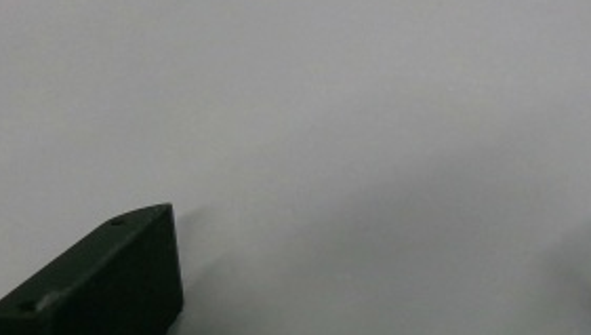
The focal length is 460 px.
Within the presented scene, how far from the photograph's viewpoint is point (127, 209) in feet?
0.373

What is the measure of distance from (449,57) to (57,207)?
108mm

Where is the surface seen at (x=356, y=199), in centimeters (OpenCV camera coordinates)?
(1.5, 0.8, 10.8)

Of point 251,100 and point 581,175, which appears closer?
point 581,175

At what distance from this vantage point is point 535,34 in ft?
0.412

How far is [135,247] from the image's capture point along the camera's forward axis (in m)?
0.076

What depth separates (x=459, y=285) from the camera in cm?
9.5

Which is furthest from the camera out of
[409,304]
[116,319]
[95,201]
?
[95,201]

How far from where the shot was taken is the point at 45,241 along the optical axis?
0.375 ft

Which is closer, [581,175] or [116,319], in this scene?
[116,319]

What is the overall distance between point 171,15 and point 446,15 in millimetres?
83

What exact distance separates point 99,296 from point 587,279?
0.312ft

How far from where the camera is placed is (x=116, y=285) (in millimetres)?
71

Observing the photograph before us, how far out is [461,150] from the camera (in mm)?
111

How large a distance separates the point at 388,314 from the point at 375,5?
0.299 feet

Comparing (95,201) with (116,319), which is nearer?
(116,319)

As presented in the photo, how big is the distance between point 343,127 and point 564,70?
0.208 feet

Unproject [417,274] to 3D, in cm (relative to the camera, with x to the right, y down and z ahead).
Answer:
(2.7, 2.4, 9.8)

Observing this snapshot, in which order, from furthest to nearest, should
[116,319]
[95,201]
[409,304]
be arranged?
[95,201] > [409,304] > [116,319]

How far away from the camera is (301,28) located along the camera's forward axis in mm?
137

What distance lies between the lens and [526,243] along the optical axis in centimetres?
9.8

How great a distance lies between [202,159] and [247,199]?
0.017m

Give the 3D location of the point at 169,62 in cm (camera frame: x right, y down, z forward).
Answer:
(-3.5, -3.0, 13.7)
